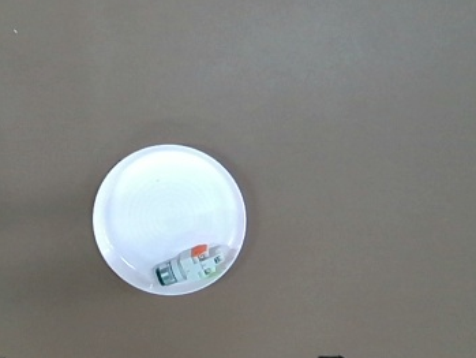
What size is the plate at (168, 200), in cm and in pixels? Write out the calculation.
Physical size: about 18.5 cm
Edge pixels: (93, 219), (246, 219)
Apparent size = 246 - 93 = 153 px
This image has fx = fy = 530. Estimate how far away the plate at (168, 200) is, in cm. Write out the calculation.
Depth = focal length * physical size / apparent size = 530 * 18.5 / 153 = 64.1 cm
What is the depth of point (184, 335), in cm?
67.0
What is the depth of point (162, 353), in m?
0.674
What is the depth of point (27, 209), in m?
0.654
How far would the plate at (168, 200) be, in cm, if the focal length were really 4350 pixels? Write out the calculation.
Depth = focal length * physical size / apparent size = 4350 * 18.5 / 153 = 526.0 cm
